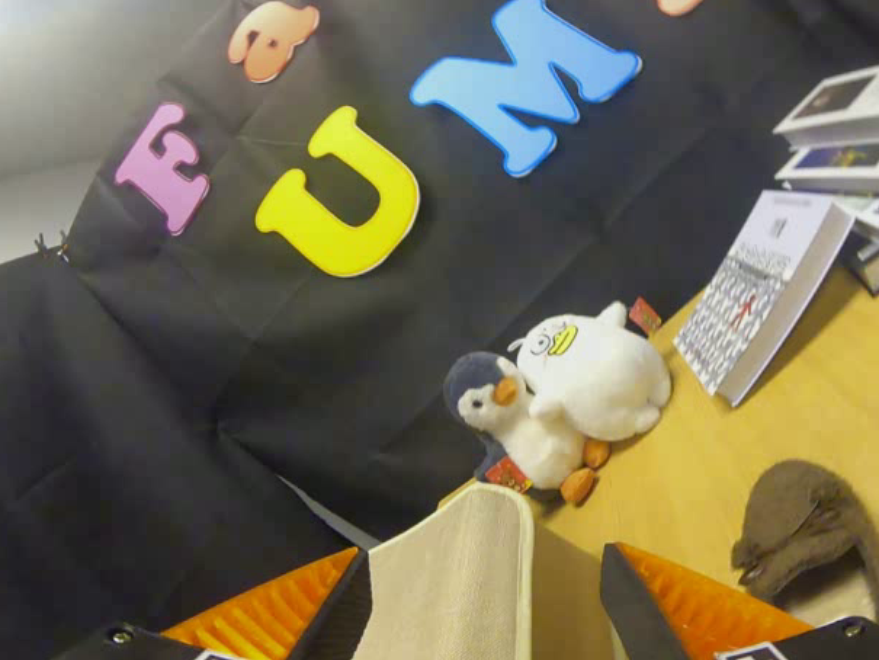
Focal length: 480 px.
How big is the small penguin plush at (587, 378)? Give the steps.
True size ≈ 16.1 cm
Edge pixels: (534, 395), (659, 355)
Apparent size = √((659 − 534)² + (395 − 355)²) = 131 px
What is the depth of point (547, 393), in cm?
55.4
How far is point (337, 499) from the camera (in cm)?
106.7
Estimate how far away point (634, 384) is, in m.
0.532
